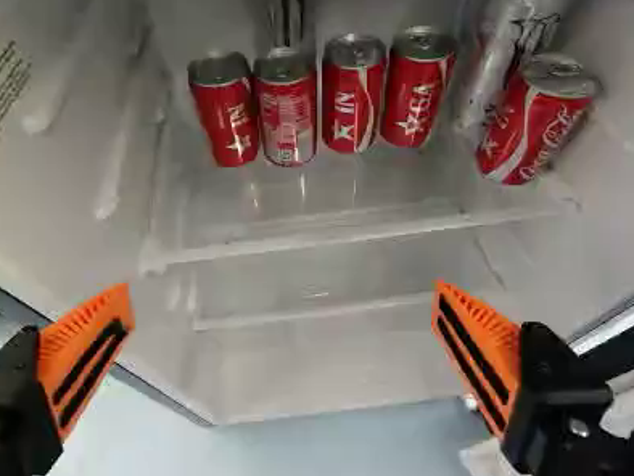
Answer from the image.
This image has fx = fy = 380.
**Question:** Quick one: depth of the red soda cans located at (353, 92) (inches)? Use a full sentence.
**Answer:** The estimated depth of the red soda cans located at (353, 92) from the camera is 13.4 inches.

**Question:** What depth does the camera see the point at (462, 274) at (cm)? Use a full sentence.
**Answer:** Along the camera's viewing axis, the point at (462, 274) is 56.7 centimetres out.

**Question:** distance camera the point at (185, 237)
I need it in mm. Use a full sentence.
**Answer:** The point at (185, 237) appears at a camera distance of 461 millimetres.

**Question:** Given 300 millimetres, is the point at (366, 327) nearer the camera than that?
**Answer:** No.

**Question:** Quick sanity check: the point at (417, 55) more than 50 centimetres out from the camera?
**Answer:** No.

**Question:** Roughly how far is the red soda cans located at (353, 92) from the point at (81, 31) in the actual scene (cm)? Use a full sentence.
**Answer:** The red soda cans located at (353, 92) and the point at (81, 31) sit about 22.3 centimetres from each other.

